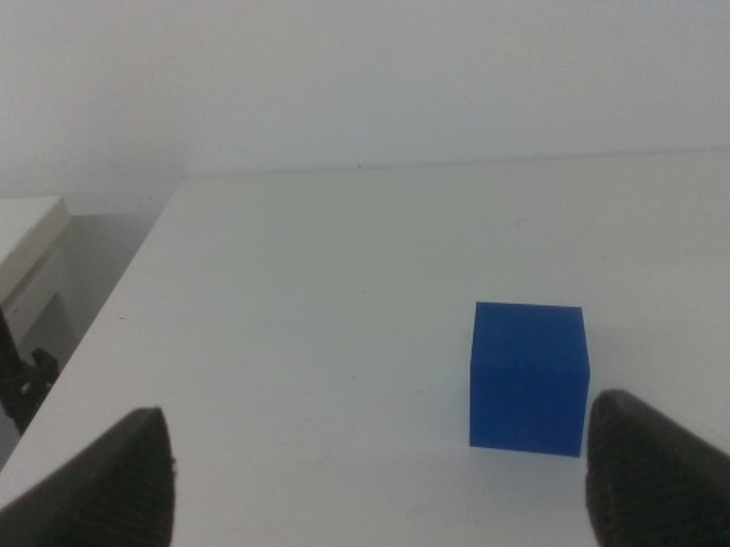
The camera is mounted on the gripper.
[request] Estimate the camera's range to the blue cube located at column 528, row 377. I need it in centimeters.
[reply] Approximately 30.3 centimeters
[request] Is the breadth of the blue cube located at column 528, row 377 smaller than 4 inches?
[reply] Yes
